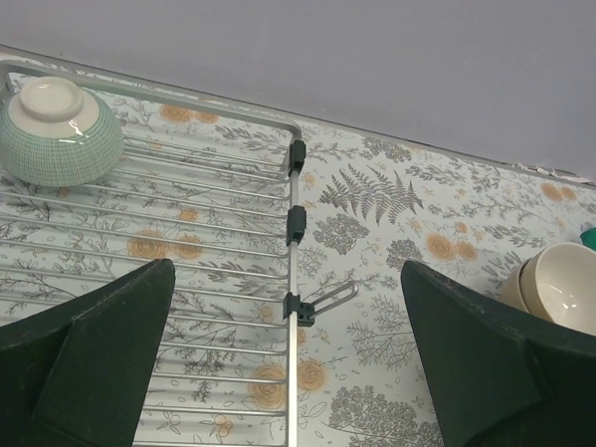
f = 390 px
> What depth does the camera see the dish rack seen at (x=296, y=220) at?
35.6 cm
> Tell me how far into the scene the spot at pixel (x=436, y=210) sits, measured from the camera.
54.6 cm
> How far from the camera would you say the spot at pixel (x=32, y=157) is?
32.6 cm
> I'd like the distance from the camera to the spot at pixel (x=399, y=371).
39.8 cm
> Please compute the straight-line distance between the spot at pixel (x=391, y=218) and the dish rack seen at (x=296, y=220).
20.0 cm
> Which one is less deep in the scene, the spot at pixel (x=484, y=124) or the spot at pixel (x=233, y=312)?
the spot at pixel (x=233, y=312)
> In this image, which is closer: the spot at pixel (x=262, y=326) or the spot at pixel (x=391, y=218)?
the spot at pixel (x=262, y=326)
